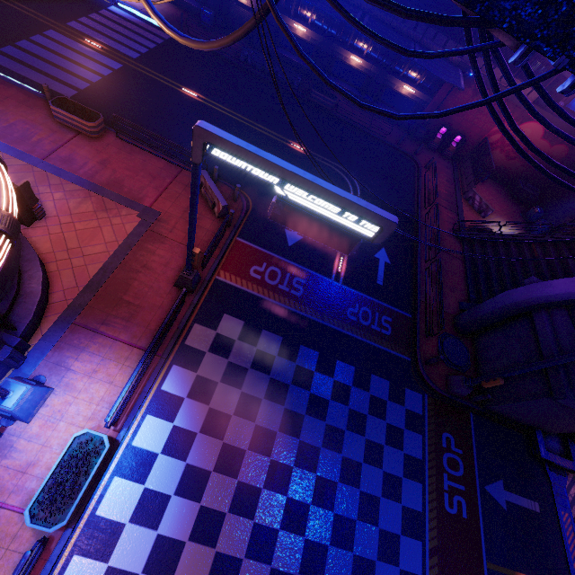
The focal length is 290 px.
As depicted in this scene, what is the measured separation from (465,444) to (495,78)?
46.3ft

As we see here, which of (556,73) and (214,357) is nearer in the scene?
(556,73)

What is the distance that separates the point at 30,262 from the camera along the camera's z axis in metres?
10.1

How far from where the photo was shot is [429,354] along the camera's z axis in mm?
14773

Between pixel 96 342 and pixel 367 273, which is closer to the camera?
pixel 96 342

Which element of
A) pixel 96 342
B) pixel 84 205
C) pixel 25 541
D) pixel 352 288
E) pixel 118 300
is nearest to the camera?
pixel 25 541

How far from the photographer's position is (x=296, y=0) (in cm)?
2198

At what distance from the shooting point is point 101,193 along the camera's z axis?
517 inches

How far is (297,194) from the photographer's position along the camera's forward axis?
720 cm

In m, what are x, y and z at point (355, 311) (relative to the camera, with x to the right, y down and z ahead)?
(3.50, 1.23, 14.84)

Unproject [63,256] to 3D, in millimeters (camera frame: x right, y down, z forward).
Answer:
(-8759, -1211, 11234)

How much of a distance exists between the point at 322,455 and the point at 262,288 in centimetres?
734

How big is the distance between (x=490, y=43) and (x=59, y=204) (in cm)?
1514

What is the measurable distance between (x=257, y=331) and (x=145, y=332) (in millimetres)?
4377

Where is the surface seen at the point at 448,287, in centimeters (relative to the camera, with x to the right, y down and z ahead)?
(1001, 3, 1784)

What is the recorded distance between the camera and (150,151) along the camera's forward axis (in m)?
15.2

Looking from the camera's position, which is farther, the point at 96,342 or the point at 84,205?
the point at 84,205

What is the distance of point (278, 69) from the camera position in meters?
22.8

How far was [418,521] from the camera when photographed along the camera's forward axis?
1091 cm

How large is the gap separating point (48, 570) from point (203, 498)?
154 inches

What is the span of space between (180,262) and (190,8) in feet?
82.4

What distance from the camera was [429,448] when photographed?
12.5 meters

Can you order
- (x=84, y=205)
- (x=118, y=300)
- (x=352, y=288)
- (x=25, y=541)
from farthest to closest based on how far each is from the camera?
(x=352, y=288) → (x=84, y=205) → (x=118, y=300) → (x=25, y=541)
